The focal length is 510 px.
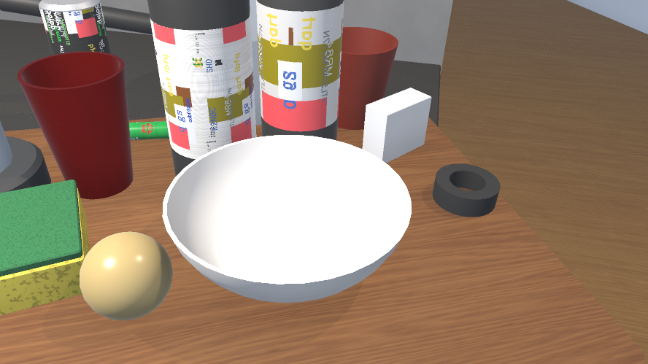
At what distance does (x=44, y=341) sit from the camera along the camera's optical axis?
0.32 meters

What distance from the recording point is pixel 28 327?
0.33 meters

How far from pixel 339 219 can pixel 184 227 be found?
12.4cm

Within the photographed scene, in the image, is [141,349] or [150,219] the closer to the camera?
[141,349]

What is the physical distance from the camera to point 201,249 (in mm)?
369

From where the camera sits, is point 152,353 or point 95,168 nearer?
point 152,353

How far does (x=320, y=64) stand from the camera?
44.5cm

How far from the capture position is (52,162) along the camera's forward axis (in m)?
0.49

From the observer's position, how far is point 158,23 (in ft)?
1.23

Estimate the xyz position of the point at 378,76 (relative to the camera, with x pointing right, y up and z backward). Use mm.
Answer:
(56, 108, -526)

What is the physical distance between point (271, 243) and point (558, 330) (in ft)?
0.70

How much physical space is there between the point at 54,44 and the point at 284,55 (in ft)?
0.74

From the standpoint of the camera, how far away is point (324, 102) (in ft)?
1.54

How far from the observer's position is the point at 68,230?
353mm

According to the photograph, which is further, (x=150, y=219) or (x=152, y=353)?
(x=150, y=219)

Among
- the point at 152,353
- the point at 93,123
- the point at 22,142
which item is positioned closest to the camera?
the point at 152,353

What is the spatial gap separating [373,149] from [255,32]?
27.0cm

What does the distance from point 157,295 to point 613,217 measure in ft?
6.39

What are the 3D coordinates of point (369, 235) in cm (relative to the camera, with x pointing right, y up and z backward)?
(3.5, -4.1, -39.2)

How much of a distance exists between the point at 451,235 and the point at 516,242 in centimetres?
5.2

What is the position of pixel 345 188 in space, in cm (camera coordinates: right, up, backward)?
(1.8, -0.5, -42.7)

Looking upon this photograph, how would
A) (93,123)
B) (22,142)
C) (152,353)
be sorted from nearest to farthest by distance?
(152,353) → (93,123) → (22,142)

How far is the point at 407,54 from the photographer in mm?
927
